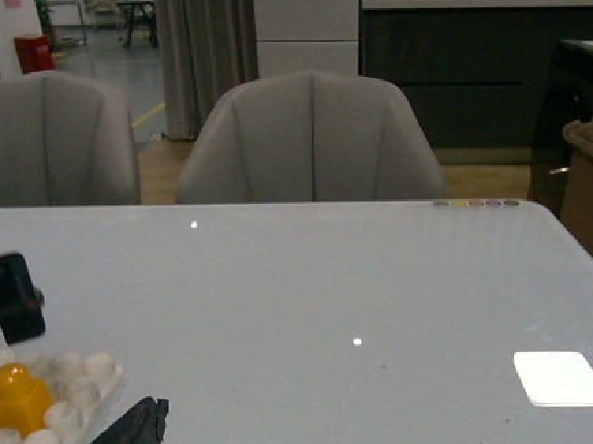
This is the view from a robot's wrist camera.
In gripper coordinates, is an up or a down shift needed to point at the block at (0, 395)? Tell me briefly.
Go down.

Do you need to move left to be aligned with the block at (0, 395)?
yes

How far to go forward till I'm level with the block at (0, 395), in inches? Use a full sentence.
The block at (0, 395) lies ahead of the gripper tips, along the gripper axis, by 9.3in.

